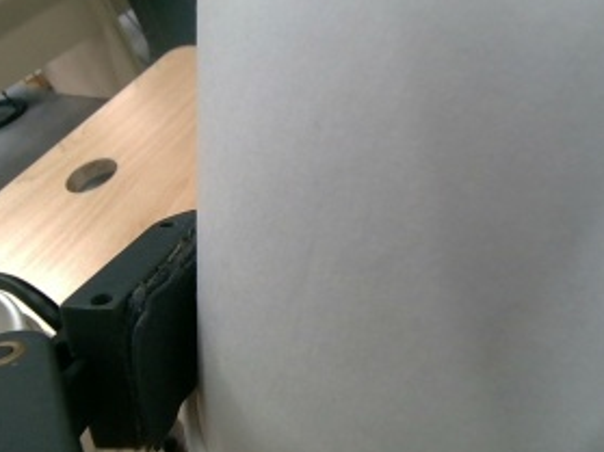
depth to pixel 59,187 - 47.2 centimetres
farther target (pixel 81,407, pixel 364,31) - Pixel 81,407
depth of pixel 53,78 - 218.8 centimetres
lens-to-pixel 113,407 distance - 7.5 centimetres
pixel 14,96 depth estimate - 230.5 centimetres
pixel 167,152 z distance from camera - 47.3 centimetres
